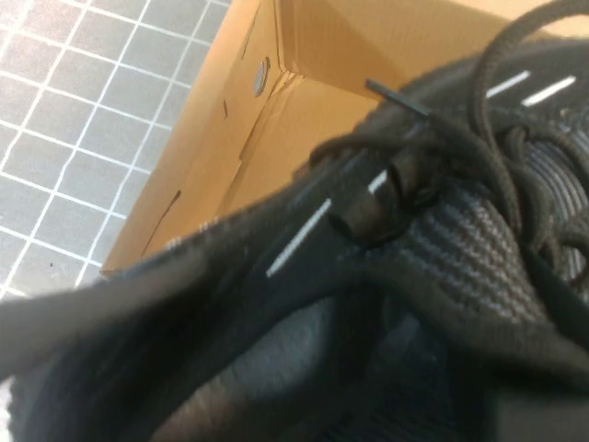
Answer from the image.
Along the camera's viewing axis, the box wall located at <229, 157> is 37.9 cm out.
Judging by eye, the point at <253, 167> is 40.6 cm from the camera.
The estimated depth of the point at <181, 177> from the camera is 30.2 cm.
The camera depth at the point at <67, 63> is 45.6 cm.
The point at <201, 184> lies at roughly 33.8 cm from the camera.
Measured from the camera, the point at <430, 14> is 30.8 cm away.
The distance from the box wall located at <229, 157> to the point at <201, 184> is 4.9 cm.
